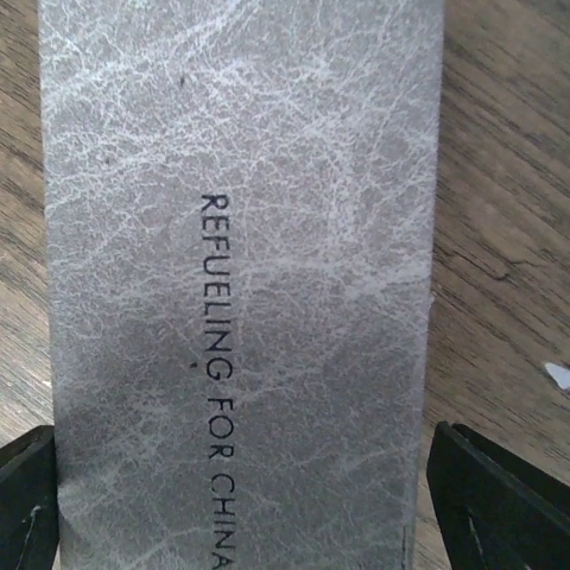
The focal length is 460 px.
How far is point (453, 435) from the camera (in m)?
0.085
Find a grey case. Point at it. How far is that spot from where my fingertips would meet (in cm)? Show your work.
Where the fingertips would meet: pixel (249, 452), depth ≈ 9.5 cm
Grey case: pixel (242, 238), depth ≈ 7.5 cm
Ahead = object depth - fingertip depth = 7.5 - 9.5 = -2.0 cm
Right of the fingertips ≈ -0.1 cm
Down from the fingertips ≈ -4.2 cm
Straight-line distance = sqrt(ahead^2 + right^2 + down^2) = sqrt((-2.0)^2 + (-0.1)^2 + (-4.2)^2) = 4.7 cm
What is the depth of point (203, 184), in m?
0.075
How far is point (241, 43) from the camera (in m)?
0.072
